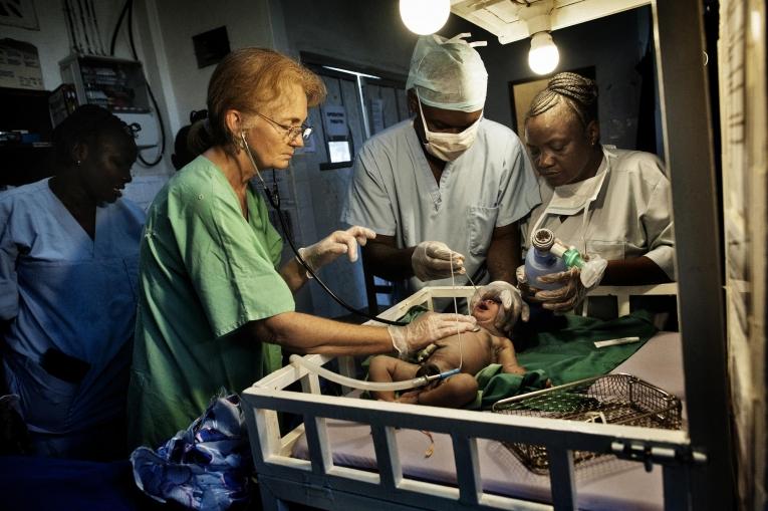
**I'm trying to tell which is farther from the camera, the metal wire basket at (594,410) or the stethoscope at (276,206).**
The stethoscope.

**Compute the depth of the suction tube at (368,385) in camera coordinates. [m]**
0.966 m.

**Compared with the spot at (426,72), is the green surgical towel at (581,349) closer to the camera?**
Yes.

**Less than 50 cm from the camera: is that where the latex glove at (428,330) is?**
No.

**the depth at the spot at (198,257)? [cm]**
96.0 cm.

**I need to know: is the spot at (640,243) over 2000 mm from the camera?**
No.

